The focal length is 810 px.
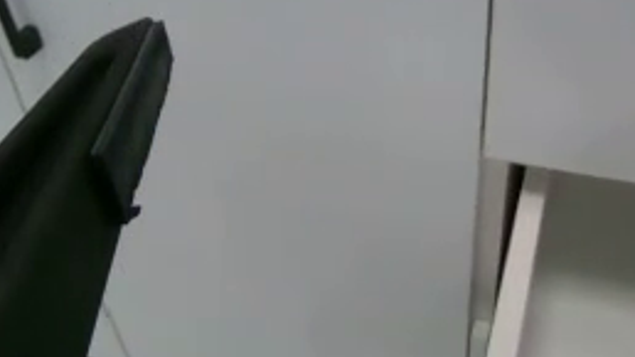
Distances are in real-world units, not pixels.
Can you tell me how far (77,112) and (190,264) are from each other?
26.64 inches

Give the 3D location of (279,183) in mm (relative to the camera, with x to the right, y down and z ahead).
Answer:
(-29, 3, 656)

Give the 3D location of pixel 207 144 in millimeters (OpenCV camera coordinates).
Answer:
(-85, -28, 651)

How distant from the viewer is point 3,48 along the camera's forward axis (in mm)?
655

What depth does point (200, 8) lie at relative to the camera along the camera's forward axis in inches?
21.91

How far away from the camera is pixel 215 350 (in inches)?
34.31

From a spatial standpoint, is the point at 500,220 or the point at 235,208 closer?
the point at 500,220

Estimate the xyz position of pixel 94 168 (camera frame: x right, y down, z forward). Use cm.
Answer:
(-2.8, -0.1, 10.7)

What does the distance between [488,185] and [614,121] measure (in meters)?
0.113

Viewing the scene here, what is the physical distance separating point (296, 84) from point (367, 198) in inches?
4.45

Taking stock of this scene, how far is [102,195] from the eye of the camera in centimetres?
11.0

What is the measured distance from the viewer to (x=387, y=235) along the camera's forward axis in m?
0.656

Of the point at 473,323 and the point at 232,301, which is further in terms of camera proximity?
the point at 232,301

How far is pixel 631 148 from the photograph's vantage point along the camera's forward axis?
518 mm

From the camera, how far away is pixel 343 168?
620mm

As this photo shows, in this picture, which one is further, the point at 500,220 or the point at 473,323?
the point at 473,323

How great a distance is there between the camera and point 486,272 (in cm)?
65.2

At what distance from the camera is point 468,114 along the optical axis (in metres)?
0.543

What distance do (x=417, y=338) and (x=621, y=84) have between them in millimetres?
339

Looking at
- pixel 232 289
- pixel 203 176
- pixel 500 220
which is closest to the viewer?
pixel 500 220

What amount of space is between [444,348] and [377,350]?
68 millimetres

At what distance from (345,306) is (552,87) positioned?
1.044 feet

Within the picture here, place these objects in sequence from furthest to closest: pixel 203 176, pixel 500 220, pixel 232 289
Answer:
pixel 232 289 > pixel 203 176 > pixel 500 220
